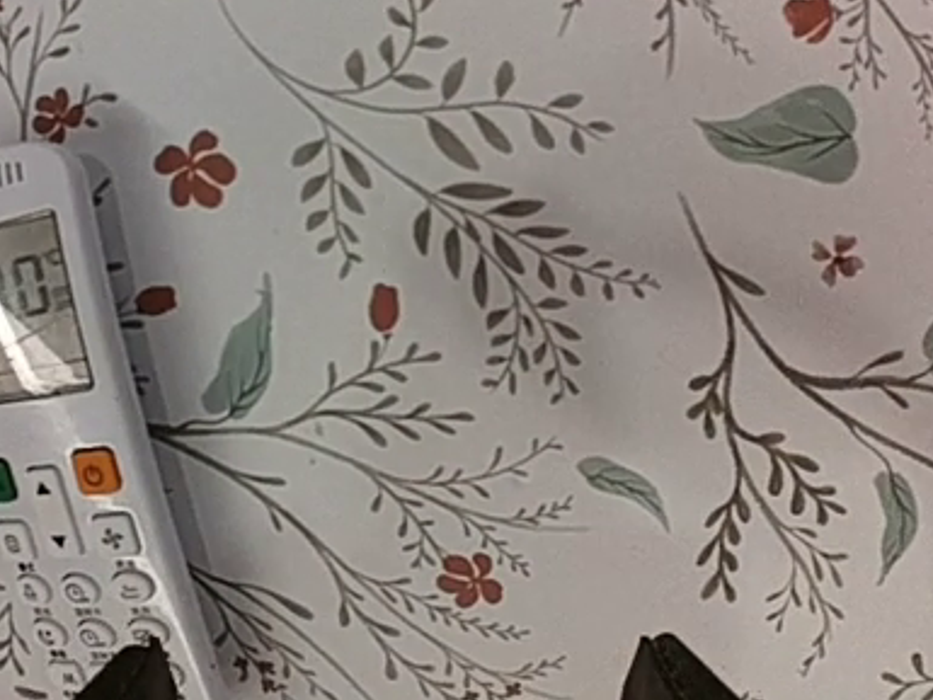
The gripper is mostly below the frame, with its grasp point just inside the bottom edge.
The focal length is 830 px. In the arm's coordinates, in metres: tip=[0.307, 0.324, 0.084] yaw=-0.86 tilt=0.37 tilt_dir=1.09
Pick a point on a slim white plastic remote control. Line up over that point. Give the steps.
Slim white plastic remote control: pixel (56, 458)
Spot straight below the gripper: (444, 482)
Offset right in the picture ≈ -0.077 m
Offset up in the picture ≈ 0.008 m
Picture right, in the arm's axes = (cos(yaw), sin(yaw)) = (cos(-0.86), sin(-0.86)) = (0.652, -0.758)
Picture up, in the arm's axes = (-sin(yaw), cos(yaw)) = (0.758, 0.652)
Move = offset right × picture right + offset up × picture up = -0.077 × (0.652, -0.758) + 0.008 × (0.758, 0.652) = (-0.044, 0.064) m
Goal = tip + move = (0.307, 0.324) + (-0.044, 0.064) = (0.263, 0.388) m
Length of the move = √((-0.044)² + 0.064²) = 0.078 m
Already lined up (within 0.02 m)? 0.078 ≥ 0.02, so no
